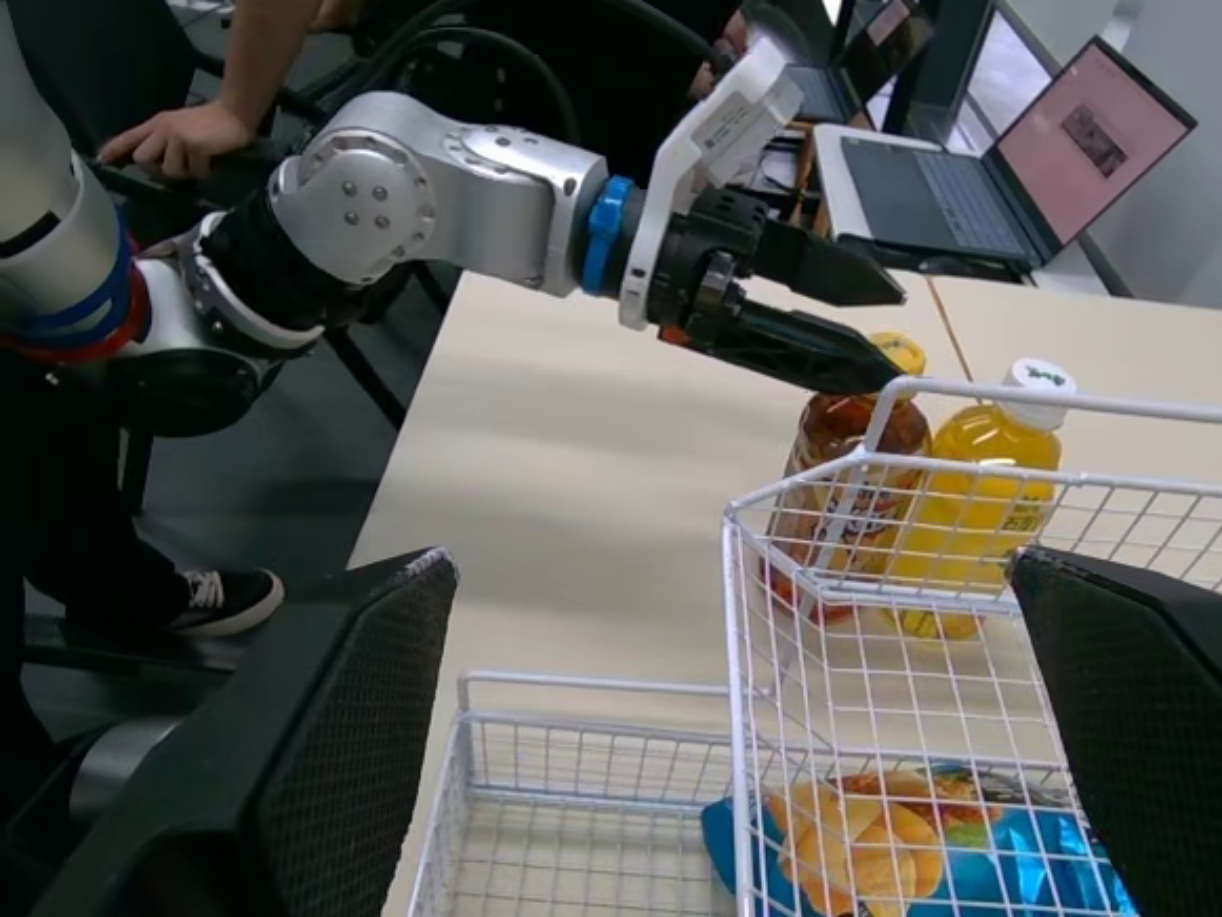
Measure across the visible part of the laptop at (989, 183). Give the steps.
Physical size ≈ 42.8 cm
Endpoints: (872, 232), (1179, 106)
Apparent size = √((1179 − 872)² + (232 − 106)²) = 332 px
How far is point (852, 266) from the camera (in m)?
0.39
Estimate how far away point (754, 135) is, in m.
0.32
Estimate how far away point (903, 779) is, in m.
0.30
